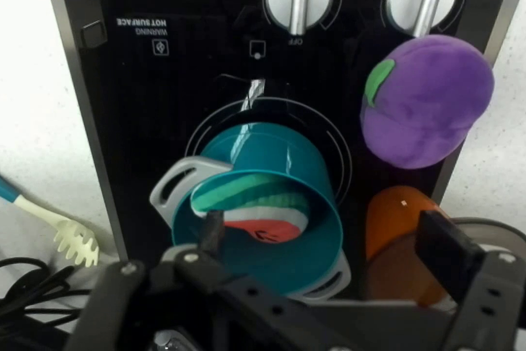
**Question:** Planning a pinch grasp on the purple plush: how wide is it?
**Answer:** 0.06 m

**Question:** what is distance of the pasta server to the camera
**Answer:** 0.36 m

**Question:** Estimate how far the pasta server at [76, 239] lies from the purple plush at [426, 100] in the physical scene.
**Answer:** 0.33 m

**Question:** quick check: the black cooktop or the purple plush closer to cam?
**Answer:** the purple plush

